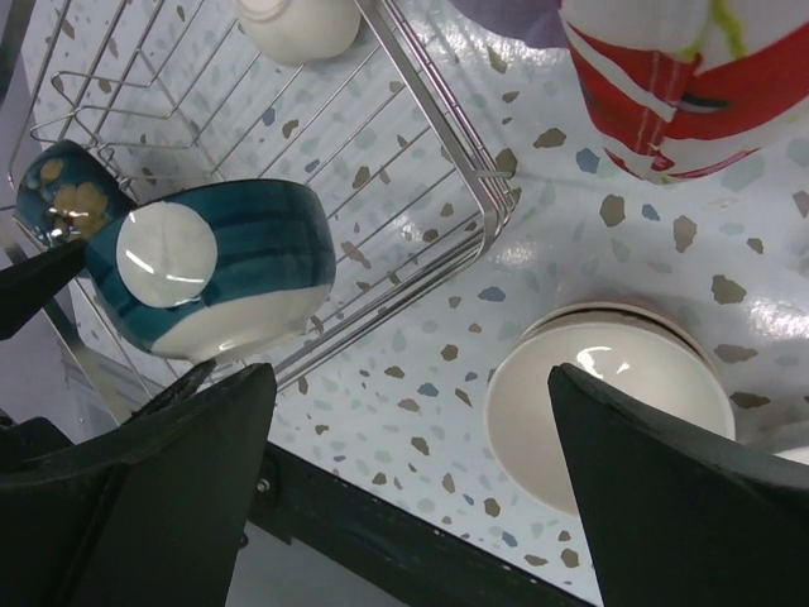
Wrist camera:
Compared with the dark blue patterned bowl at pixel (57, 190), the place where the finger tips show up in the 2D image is lower.
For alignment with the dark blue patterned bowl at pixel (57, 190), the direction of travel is left.
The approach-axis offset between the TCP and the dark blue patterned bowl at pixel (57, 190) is 22 cm.
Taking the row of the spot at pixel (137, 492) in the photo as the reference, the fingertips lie above it.
